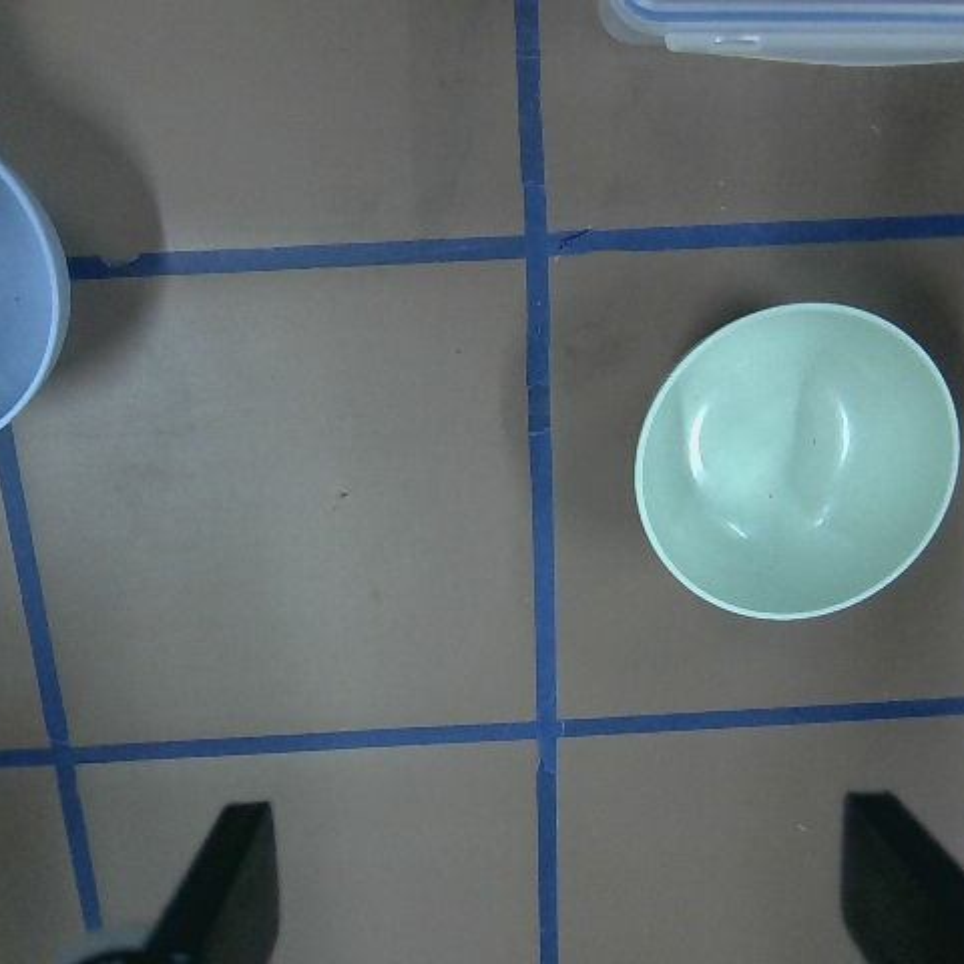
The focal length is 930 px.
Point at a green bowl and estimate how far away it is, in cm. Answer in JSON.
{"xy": [798, 446], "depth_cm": 43.5}
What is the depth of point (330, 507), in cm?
44.0
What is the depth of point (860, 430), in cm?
42.1
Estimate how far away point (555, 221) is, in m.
0.409
